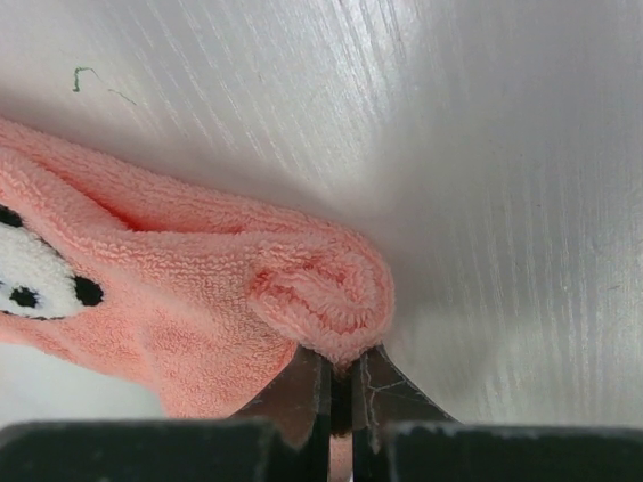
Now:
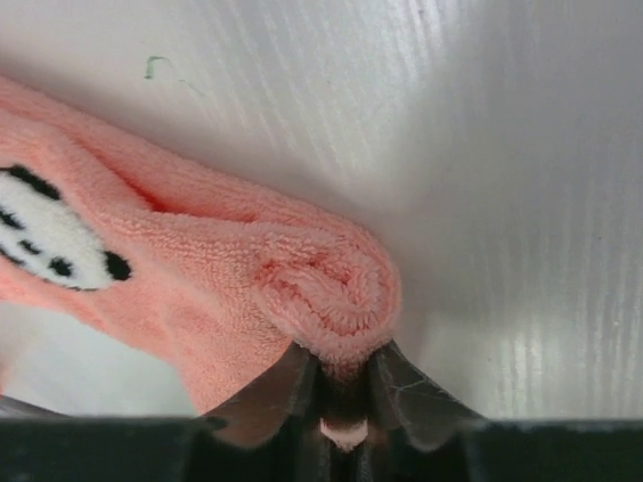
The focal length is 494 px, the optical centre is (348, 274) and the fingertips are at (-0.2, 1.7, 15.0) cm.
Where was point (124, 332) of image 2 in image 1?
[95, 359]
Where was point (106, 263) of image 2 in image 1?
[75, 289]
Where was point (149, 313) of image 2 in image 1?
[124, 337]
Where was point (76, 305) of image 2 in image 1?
[40, 336]
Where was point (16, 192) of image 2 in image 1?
out of view
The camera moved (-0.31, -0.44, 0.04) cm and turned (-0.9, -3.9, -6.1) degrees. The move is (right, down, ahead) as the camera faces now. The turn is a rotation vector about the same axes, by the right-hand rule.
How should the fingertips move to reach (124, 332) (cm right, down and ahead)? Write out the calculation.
In image 1: (95, 359)
Lens distortion: small
With the camera's turn undone = (95, 359) rotated by (0.9, 3.9, 6.1) degrees = (130, 324)
Disparity in y = 324 - 332 = -8 px, too small to triangulate
Depth by eye ≈ 19.6 cm
Right of the camera = (x - centre x) × depth / focal length = (124 - 348) × 19.6 / 494 = -8.9 cm
Down from the camera = (y - centre y) × depth / focal length = (332 - 274) × 19.6 / 494 = 2.3 cm
From the fingertips = (right, down, depth) - fingertips = (-8.9, 2.3, 19.6) - (-0.2, 1.7, 15.0) = (-8.7, 0.6, 4.6) cm
Would the fingertips close on that exact spot? no
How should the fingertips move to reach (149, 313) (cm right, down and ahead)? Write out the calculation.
In image 1: (124, 337)
Lens distortion: too large to triangulate
Depth by eye ≈ 17.7 cm
Right of the camera = (x - centre x) × depth / focal length = (149 - 348) × 17.7 / 494 = -7.1 cm
Down from the camera = (y - centre y) × depth / focal length = (313 - 274) × 17.7 / 494 = 1.4 cm
From the fingertips = (right, down, depth) - fingertips = (-7.1, 1.4, 17.7) - (-0.2, 1.7, 15.0) = (-6.9, -0.3, 2.7) cm
Would the fingertips close on that exact spot? no
